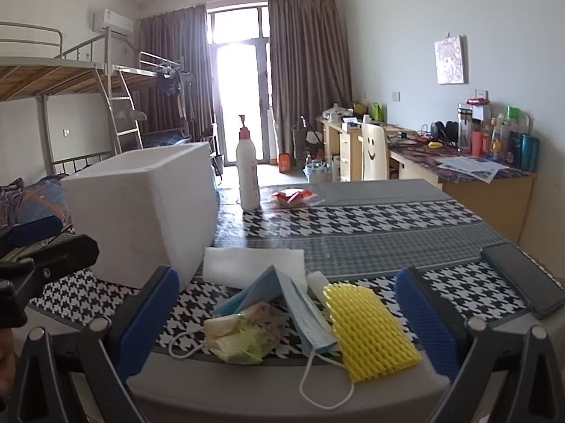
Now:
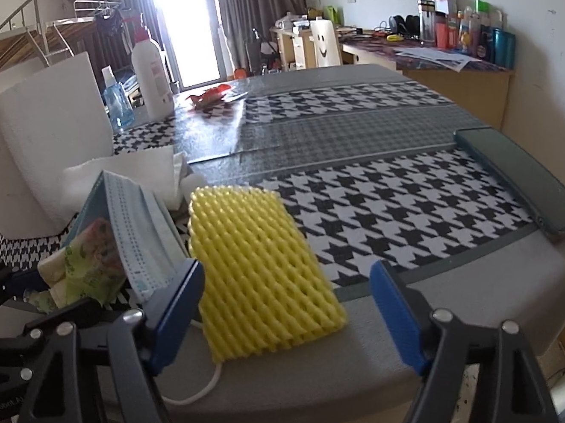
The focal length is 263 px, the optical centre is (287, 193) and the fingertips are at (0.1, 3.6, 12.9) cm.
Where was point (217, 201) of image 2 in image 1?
[345, 294]
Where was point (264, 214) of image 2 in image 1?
[373, 303]
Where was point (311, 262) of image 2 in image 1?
[402, 330]
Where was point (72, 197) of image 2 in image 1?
[217, 273]
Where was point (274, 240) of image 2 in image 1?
[381, 317]
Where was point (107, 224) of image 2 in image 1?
[266, 305]
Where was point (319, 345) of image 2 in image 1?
[406, 372]
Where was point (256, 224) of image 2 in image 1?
[370, 308]
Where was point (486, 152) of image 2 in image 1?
[501, 263]
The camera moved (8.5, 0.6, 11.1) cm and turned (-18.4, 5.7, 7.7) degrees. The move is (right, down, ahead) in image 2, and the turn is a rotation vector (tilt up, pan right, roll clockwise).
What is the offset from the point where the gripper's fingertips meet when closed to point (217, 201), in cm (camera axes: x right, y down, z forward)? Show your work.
In image 1: (345, 294)
Lens distortion: too large to triangulate
Estimated depth ≈ 16.3 cm
Right of the camera = (x - centre x) × depth / focal length = (217 - 287) × 16.3 / 263 = -4.3 cm
Down from the camera = (y - centre y) × depth / focal length = (201 - 193) × 16.3 / 263 = 0.5 cm
From the fingertips = (right, down, depth) - fingertips = (-4.3, 0.5, 16.3) - (0.1, 3.6, 12.9) = (-4.4, -3.1, 3.4) cm
If I closed now, would that point be between the fingertips? no
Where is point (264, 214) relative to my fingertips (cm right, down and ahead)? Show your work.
In image 1: (373, 303)
Lens distortion: too large to triangulate
Estimated depth ≈ 16.0 cm
Right of the camera = (x - centre x) × depth / focal length = (264 - 287) × 16.0 / 263 = -1.4 cm
Down from the camera = (y - centre y) × depth / focal length = (214 - 193) × 16.0 / 263 = 1.3 cm
From the fingertips = (right, down, depth) - fingertips = (-1.4, 1.3, 16.0) - (0.1, 3.6, 12.9) = (-1.5, -2.3, 3.1) cm
If I closed now, would that point be between the fingertips? no
